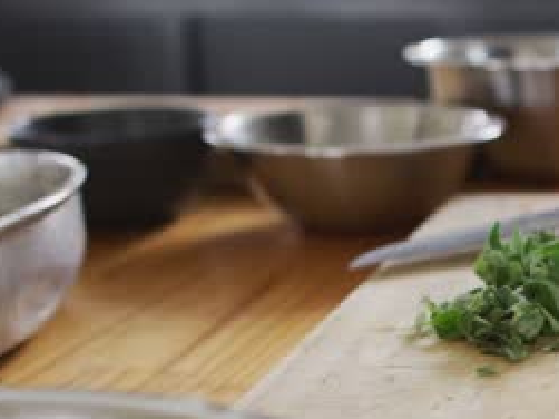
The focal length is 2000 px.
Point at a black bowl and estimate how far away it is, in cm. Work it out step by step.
Pixel: (125, 159)
Edge pixels: (10, 134), (199, 174)
Size in the image = √((199 − 10)² + (174 − 134)²) = 193 px
Physical size ≈ 11.9 cm
Depth = focal length × physical size ÷ size in the image = 2000 × 11.9 ÷ 193 = 123.3 cm
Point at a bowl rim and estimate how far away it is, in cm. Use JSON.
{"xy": [488, 63], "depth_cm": 132.3}
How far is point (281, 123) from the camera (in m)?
1.31
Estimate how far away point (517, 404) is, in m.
0.91
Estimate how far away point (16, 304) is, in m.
0.97
